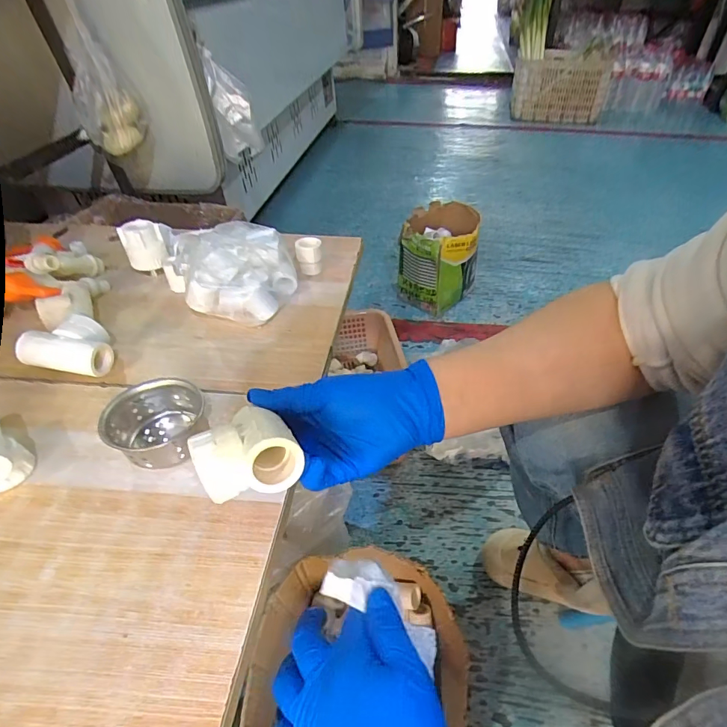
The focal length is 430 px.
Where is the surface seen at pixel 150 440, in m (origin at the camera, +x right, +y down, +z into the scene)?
(-0.181, 0.068, 0.380)

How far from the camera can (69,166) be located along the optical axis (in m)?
1.181

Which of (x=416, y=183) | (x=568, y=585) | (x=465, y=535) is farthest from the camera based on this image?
(x=416, y=183)

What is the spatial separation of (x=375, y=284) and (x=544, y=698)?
1.154 m

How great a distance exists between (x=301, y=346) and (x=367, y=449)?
197 mm

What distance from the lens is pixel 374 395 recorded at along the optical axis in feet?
0.974

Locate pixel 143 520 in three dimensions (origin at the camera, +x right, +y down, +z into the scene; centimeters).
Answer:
(-15.9, 11.6, 31.9)

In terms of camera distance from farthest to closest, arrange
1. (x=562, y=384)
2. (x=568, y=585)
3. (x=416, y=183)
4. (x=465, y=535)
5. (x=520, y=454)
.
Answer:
(x=416, y=183) > (x=465, y=535) > (x=568, y=585) > (x=520, y=454) > (x=562, y=384)

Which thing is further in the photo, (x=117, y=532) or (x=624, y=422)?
(x=624, y=422)

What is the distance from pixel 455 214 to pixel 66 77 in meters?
0.988

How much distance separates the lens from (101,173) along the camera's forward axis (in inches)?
47.88

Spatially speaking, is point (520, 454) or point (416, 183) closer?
point (520, 454)

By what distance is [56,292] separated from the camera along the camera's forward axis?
49.8cm

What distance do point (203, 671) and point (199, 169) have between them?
121.2cm

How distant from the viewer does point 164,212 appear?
1.090 m

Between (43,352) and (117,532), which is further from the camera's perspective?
(43,352)

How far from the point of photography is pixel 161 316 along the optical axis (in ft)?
1.708

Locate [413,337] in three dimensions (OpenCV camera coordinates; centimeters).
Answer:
(14.7, -6.8, 119.9)

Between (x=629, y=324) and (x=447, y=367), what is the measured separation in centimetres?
13.7

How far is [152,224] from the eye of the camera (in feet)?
1.872

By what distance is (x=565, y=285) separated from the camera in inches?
54.33

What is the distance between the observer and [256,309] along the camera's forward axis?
493 millimetres

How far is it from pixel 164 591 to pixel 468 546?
0.596 metres
